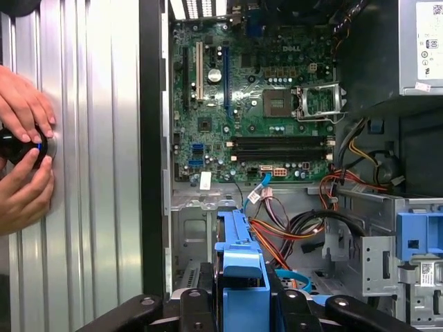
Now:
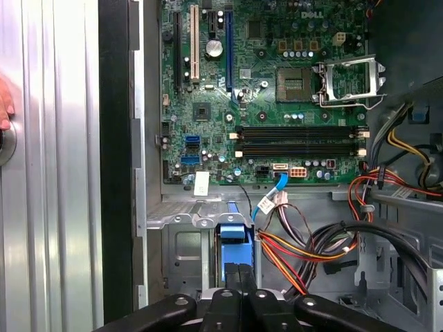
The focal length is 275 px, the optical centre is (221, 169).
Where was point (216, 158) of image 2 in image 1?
[216, 161]
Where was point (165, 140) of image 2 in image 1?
[176, 147]
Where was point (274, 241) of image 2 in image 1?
[261, 225]
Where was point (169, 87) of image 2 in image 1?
[179, 105]
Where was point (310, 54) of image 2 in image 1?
[289, 79]
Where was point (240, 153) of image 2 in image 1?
[235, 157]
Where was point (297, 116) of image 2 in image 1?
[280, 128]
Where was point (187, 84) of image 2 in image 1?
[193, 102]
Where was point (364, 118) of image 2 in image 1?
[332, 130]
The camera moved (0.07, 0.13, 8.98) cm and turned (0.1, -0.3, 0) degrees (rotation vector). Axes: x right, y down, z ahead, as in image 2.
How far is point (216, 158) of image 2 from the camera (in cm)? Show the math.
Match in image 1: (216, 161)
Lens distortion: small
Without the rotation = (216, 161) rotated by (-0.1, 0.3, 0) degrees = (217, 161)
Shift in y = 161 - 158 = 3 px, too small to triangulate
Depth ~ 32.6 cm
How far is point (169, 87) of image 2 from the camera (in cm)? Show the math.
Match in image 1: (179, 105)
Lens distortion: small
Without the rotation = (179, 105) rotated by (-0.1, 0.3, 0) degrees = (180, 106)
Shift in y = 106 - 87 = 19 px
Pixels from centre = 106 - 169 = -63 px
Depth = (focal length * move down - pixels from centre * move ahead) / shift = (275 * 0.13 - (-63) * 8.98) / 19 = (35.75 - (-565.74)) / 19 = 601.49 / 19 = 31.7 cm
